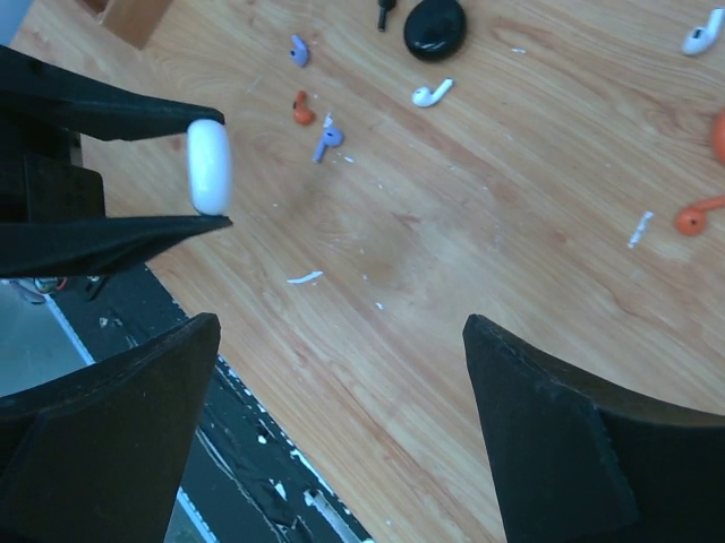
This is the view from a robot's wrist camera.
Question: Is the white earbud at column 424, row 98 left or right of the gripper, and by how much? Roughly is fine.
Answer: Should be 6 centimetres to the right.

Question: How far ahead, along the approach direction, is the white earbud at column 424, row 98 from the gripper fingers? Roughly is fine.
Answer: 24 centimetres forward.

